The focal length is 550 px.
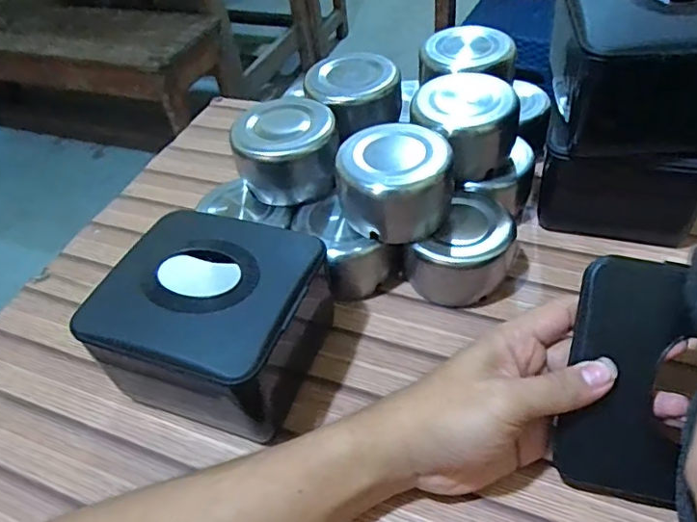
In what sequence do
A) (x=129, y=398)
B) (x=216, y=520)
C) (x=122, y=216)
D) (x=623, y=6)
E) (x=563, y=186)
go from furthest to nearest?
(x=122, y=216), (x=563, y=186), (x=129, y=398), (x=623, y=6), (x=216, y=520)

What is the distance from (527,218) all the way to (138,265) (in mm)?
311

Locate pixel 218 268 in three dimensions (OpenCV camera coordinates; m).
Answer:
(-0.077, 0.004, 0.323)

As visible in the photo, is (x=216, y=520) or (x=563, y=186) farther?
(x=563, y=186)

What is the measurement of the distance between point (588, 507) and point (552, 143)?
244mm

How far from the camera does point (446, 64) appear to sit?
0.47 m

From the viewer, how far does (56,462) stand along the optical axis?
36.6 cm

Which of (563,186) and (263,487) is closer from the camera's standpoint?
(263,487)

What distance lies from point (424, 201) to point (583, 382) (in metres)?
0.16

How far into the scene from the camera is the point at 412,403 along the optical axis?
29.4 cm

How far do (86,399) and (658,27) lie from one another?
444 millimetres

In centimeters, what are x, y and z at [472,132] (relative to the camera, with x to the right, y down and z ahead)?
(9.4, -9.7, 41.2)

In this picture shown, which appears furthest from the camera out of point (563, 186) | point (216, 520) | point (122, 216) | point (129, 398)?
point (122, 216)

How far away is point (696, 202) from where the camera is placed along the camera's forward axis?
39.2 centimetres

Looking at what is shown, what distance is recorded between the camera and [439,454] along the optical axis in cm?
28.1

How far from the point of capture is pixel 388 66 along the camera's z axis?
46.6 cm

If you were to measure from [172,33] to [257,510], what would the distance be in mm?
1754

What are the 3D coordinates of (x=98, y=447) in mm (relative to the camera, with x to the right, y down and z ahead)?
(-166, 124, 365)

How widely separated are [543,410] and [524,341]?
0.04 meters

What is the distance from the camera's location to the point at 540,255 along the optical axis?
436 mm

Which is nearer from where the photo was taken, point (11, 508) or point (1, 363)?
point (11, 508)

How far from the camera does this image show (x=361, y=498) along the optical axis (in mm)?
287

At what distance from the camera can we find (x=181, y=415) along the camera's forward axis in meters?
0.36
